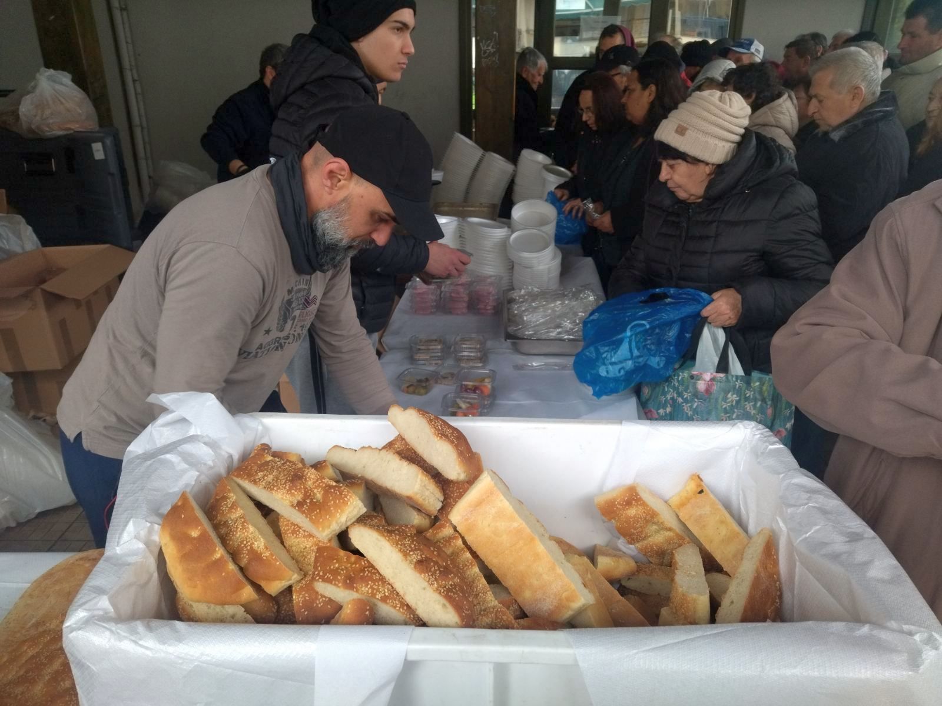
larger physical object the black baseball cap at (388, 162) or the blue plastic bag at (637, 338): blue plastic bag
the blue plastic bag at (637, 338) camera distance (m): 2.00
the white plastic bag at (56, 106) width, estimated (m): 0.34
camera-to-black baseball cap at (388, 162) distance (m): 1.45
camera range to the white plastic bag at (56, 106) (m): 3.74
